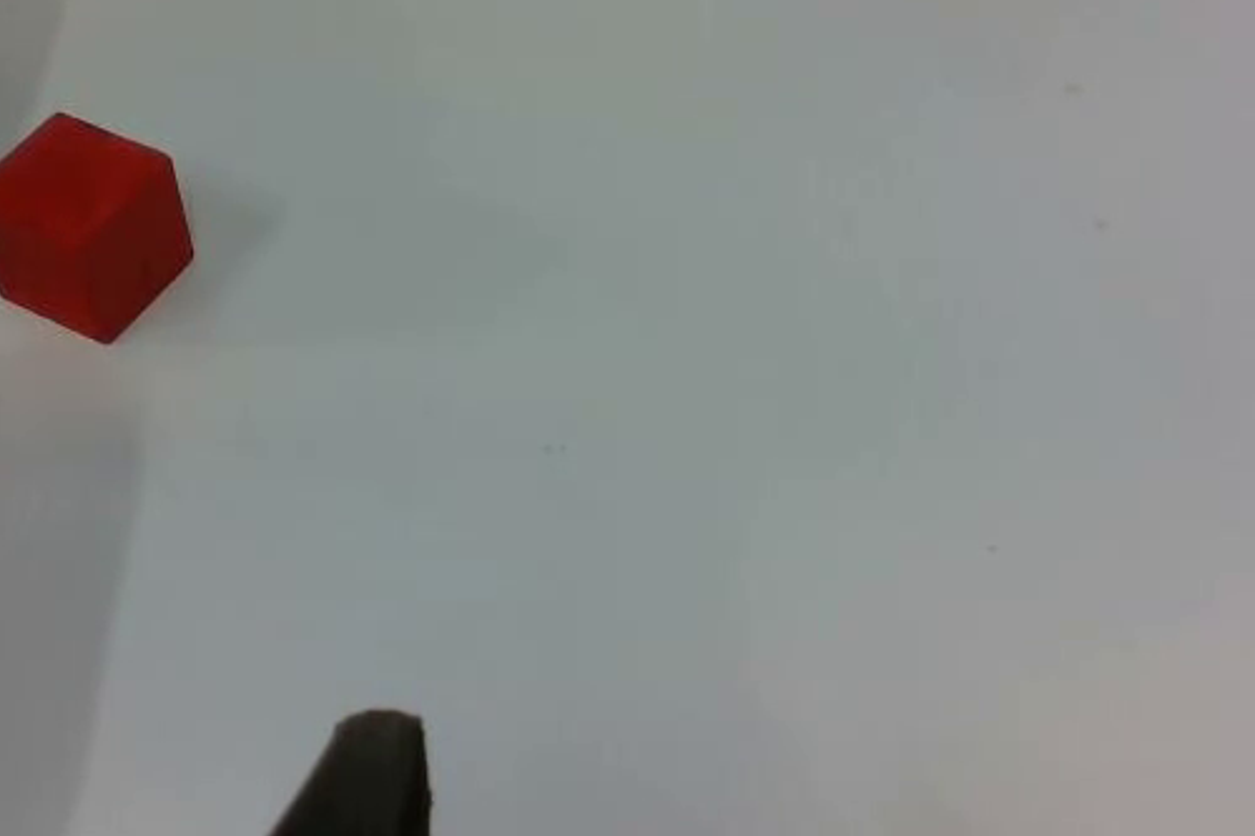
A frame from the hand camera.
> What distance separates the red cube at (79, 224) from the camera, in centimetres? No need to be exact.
50 cm
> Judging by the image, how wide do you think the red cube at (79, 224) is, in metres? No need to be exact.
0.08 m
